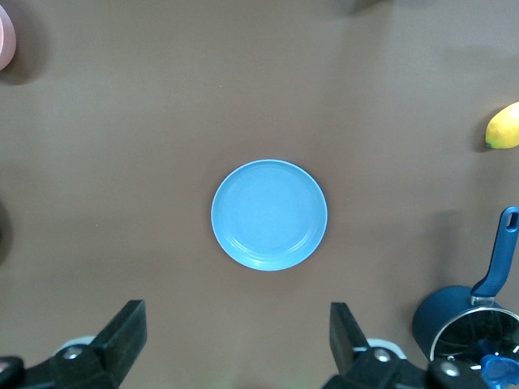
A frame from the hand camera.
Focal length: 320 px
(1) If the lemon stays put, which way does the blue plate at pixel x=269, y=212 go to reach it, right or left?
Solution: right
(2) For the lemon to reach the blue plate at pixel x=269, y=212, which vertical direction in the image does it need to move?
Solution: down
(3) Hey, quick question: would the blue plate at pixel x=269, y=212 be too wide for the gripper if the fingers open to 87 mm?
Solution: yes
